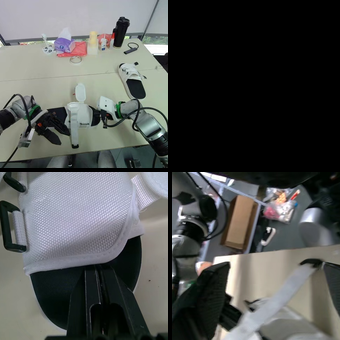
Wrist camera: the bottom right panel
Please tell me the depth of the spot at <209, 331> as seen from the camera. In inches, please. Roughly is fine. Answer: ~3 inches
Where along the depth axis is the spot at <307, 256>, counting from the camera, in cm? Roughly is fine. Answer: ~16 centimeters
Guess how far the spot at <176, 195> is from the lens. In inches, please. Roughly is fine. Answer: ~11 inches
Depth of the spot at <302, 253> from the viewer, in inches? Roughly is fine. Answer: ~7 inches
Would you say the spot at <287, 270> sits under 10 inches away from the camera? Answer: yes
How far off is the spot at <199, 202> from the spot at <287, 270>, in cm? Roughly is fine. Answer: ~23 centimeters
